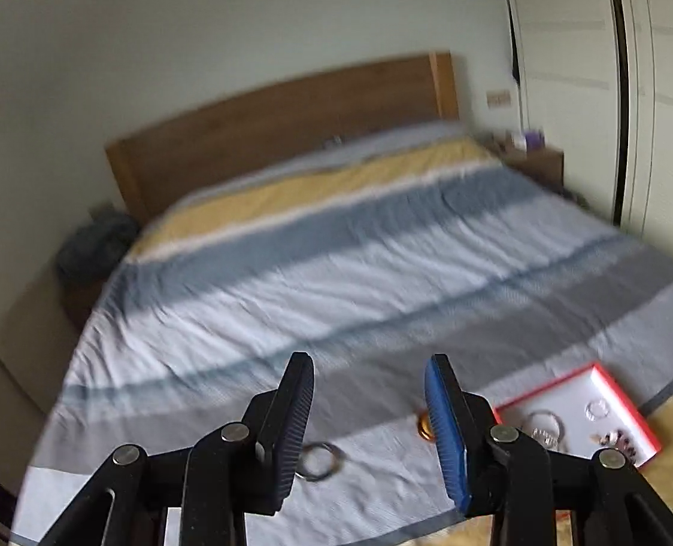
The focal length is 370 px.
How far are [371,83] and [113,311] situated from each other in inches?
60.73

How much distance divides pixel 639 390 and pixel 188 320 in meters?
1.047

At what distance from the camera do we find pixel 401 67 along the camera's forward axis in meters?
1.664

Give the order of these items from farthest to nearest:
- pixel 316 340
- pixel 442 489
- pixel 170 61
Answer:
pixel 170 61 → pixel 316 340 → pixel 442 489

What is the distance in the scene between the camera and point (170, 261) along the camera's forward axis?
1.304 m

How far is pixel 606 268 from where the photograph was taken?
0.720 metres

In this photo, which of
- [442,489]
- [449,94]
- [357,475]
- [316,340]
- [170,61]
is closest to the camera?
[442,489]

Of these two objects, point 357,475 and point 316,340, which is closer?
point 357,475

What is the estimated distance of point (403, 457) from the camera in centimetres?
50.5

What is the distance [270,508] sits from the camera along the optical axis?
0.074 meters

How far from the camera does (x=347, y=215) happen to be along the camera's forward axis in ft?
4.166

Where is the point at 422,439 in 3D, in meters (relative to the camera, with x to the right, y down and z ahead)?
(0.129, 0.260, 0.522)

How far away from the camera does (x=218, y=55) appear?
1528 mm

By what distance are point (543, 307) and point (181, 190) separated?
1.727 m

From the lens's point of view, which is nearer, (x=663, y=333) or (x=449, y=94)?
(x=663, y=333)

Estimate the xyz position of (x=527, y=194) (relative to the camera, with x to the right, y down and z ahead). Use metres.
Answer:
(0.658, -0.273, 1.138)

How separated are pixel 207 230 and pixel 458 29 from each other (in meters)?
1.678

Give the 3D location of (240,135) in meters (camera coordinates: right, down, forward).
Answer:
(-0.484, -0.678, 1.706)

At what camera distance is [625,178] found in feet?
4.349

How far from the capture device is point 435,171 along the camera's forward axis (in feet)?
4.692

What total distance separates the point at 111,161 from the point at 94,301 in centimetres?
71.5

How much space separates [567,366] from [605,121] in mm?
1454
